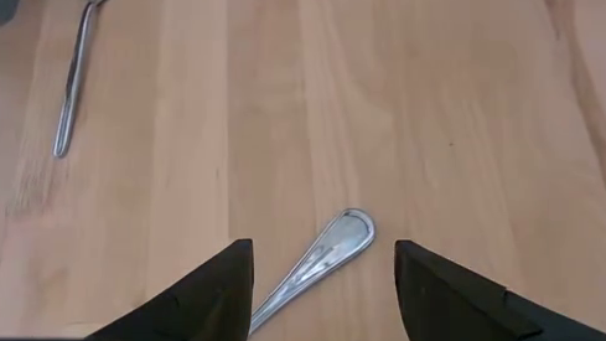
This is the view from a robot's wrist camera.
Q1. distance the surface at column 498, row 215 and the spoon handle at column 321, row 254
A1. approx 8.9 cm

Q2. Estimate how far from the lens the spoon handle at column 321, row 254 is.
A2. 20.2 cm or so.

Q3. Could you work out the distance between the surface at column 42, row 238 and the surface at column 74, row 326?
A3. Around 5.8 cm.

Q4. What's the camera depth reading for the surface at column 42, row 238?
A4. It's 23.2 cm away.

